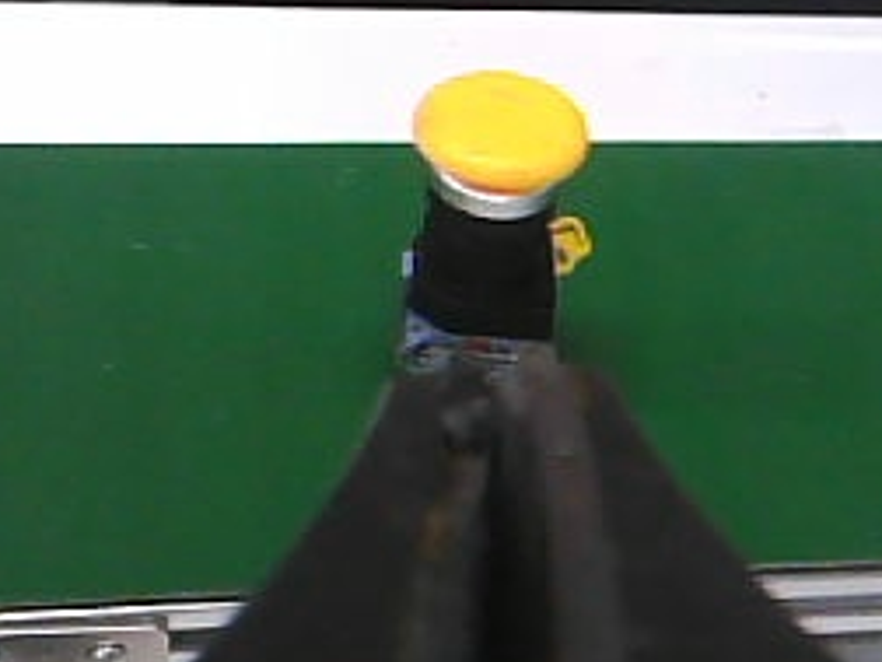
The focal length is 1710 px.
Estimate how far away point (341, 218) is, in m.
0.448
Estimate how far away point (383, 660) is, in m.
0.079
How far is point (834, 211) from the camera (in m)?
0.471
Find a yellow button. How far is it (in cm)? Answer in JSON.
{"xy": [502, 131], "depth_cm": 36.0}
